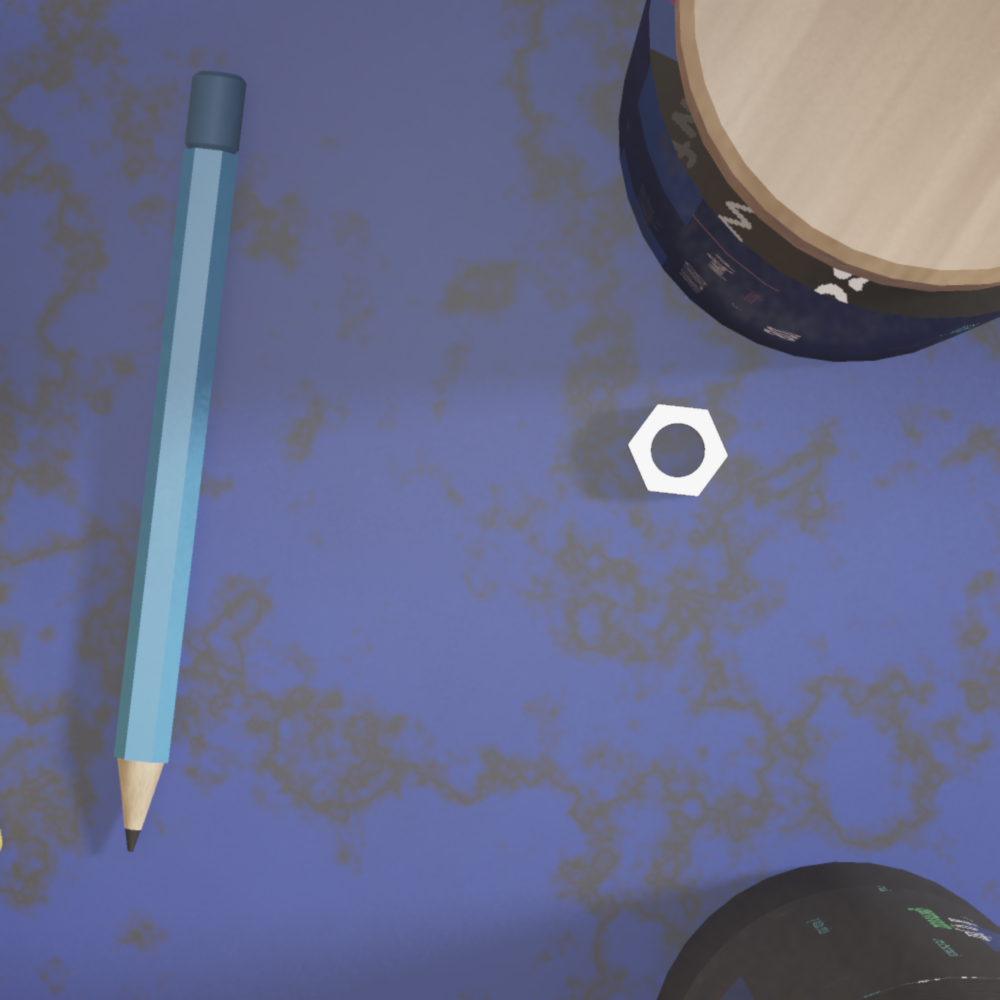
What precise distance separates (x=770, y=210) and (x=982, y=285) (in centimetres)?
3.3

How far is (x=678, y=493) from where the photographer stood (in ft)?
1.873

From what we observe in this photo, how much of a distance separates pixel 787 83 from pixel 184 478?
0.577 feet

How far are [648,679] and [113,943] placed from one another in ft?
0.371

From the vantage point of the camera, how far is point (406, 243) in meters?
0.579

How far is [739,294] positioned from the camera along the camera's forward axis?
1.683 ft

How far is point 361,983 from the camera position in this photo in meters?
0.577

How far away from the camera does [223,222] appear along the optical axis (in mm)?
572

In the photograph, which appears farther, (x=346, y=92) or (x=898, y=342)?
(x=346, y=92)

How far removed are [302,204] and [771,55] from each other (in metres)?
0.163

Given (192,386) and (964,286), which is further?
(192,386)

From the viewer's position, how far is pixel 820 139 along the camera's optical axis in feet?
1.427

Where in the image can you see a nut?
(704, 434)

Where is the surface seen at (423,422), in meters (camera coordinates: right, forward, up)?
(-0.015, 0.579, 0.015)

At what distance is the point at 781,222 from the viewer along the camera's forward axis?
437mm

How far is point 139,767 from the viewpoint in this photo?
569 millimetres

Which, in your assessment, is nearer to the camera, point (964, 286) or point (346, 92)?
point (964, 286)

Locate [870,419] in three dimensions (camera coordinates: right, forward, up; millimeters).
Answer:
(70, 579, 15)
